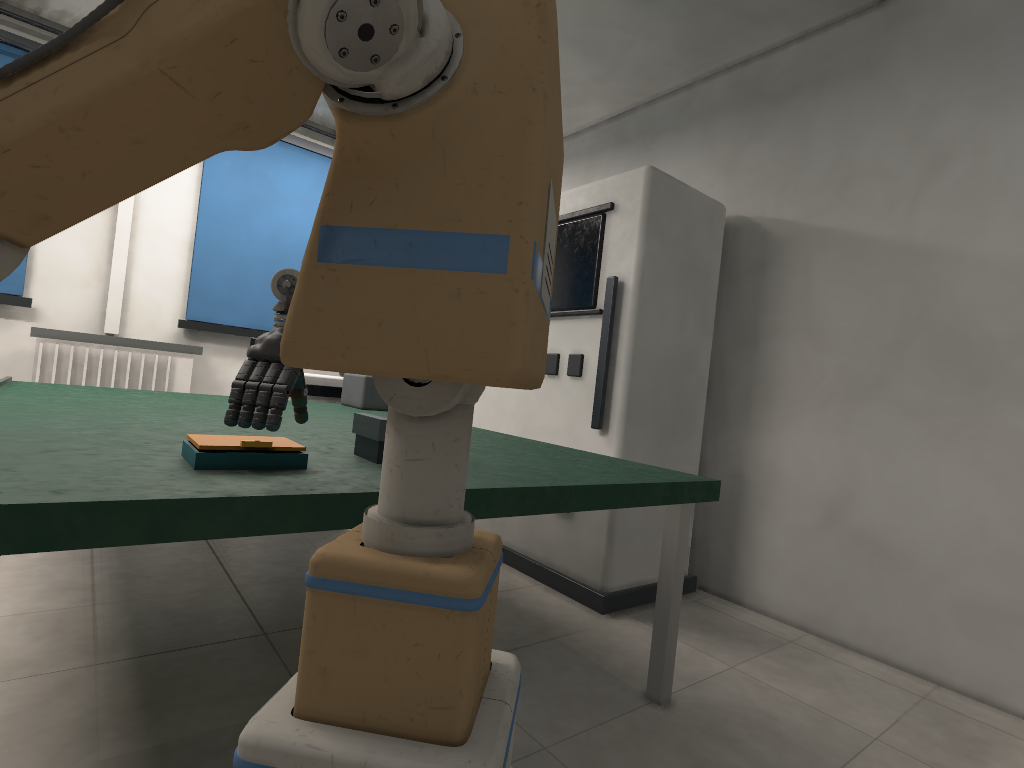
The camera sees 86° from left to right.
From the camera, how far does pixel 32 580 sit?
225.7 cm

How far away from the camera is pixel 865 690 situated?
2.094m

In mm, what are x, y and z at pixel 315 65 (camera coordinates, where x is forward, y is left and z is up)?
(394, 142, 230)

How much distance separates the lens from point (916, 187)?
2.420 metres

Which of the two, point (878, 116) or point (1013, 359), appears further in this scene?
point (878, 116)

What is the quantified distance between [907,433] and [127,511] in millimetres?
2757

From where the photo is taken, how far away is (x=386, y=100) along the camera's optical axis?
17.61 inches

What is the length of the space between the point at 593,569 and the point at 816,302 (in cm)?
171.3

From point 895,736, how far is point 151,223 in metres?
4.924

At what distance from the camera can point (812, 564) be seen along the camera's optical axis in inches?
102.83

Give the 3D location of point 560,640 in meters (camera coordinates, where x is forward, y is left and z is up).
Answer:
(2.236, -0.198, -1.049)

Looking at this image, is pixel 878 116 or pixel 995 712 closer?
pixel 995 712

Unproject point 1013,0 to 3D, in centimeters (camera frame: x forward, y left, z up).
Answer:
(221.6, -203.1, 155.3)

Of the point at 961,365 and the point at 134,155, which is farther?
the point at 961,365

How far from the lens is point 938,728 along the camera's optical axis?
1.879m

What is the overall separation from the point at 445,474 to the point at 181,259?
4.269 meters

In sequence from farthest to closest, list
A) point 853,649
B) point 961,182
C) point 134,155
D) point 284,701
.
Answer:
point 853,649
point 961,182
point 284,701
point 134,155

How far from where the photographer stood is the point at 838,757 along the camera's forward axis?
1654 mm

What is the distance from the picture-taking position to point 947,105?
2.358 m

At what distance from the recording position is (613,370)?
265.9cm

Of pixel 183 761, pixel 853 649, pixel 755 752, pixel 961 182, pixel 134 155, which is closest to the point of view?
pixel 134 155

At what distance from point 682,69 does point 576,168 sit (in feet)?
3.482

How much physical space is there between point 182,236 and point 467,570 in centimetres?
438.0
